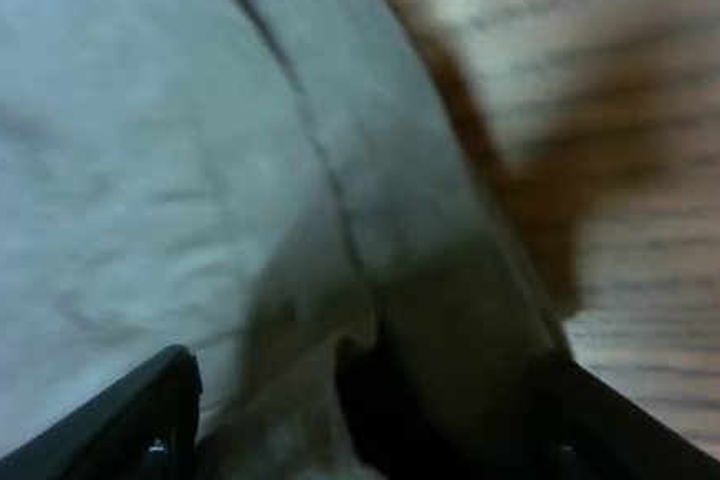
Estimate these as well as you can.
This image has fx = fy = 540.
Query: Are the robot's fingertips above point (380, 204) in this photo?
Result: no
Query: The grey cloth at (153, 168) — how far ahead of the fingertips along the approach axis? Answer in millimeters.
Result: 80
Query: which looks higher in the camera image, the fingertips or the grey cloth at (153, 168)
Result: the grey cloth at (153, 168)
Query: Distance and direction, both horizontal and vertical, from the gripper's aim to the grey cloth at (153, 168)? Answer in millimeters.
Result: 64 left and 6 up
